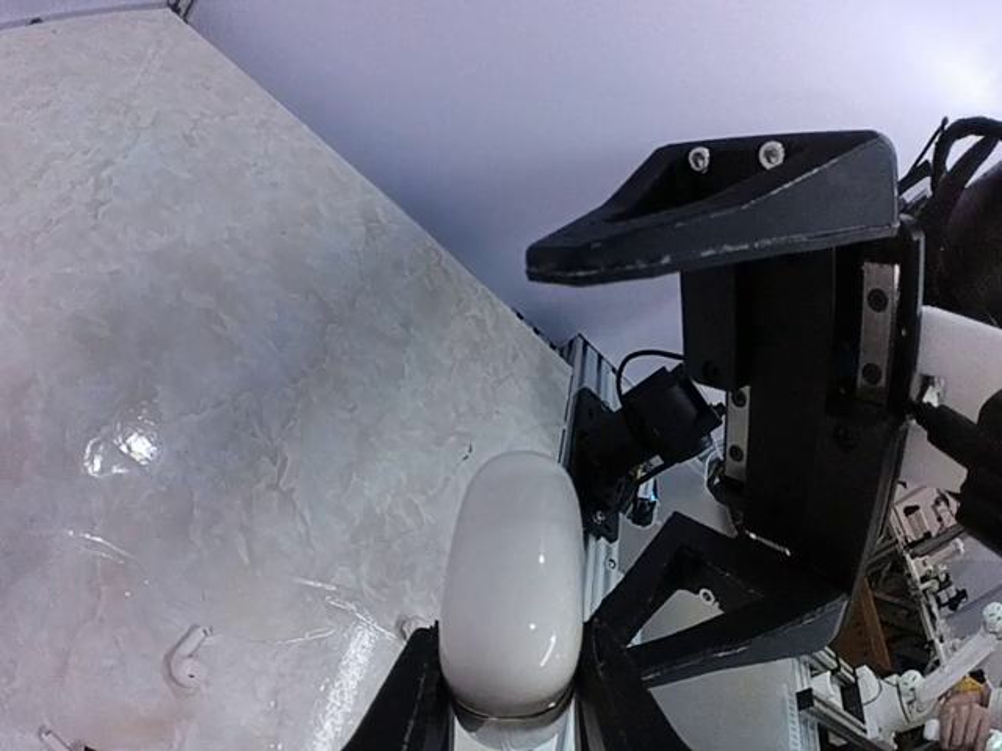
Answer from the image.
(1) What's the white pebble-shaped charging case's width? (Unit: inches)
Solution: about 0.8in
(2) Which of these is closer to the viewer: the marbled table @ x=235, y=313 or the white pebble-shaped charging case?
Solution: the white pebble-shaped charging case
